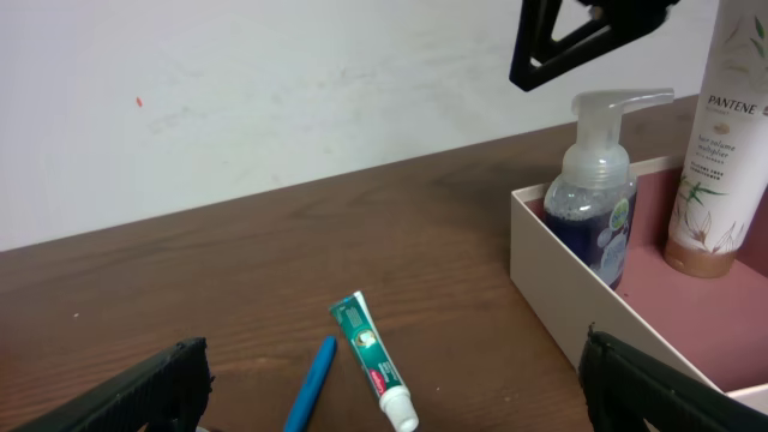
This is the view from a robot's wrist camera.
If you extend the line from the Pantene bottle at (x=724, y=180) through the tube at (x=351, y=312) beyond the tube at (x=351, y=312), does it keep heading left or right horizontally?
left
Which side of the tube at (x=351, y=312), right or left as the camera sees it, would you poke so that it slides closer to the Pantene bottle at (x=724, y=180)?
left
